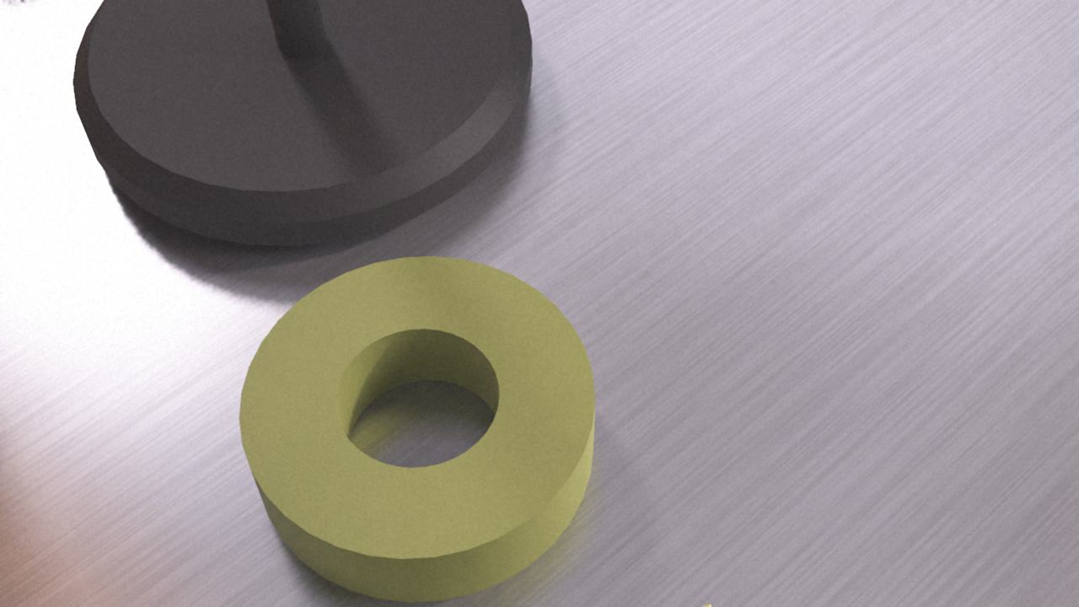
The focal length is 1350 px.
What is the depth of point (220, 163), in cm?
30.1
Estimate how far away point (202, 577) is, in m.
0.261
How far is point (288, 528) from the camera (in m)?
0.252
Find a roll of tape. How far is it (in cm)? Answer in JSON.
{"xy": [447, 504], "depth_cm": 24.9}
